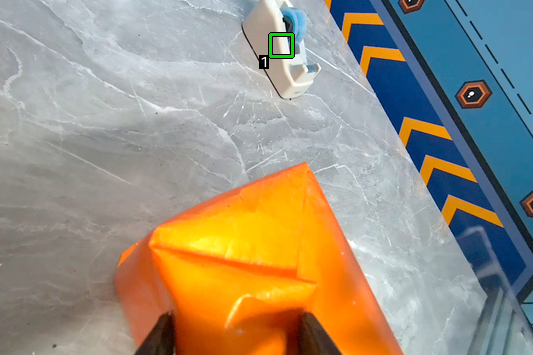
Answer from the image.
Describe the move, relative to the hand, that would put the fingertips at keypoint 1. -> right: 6.0cm, up: 7.9cm, forward: 30.3cm
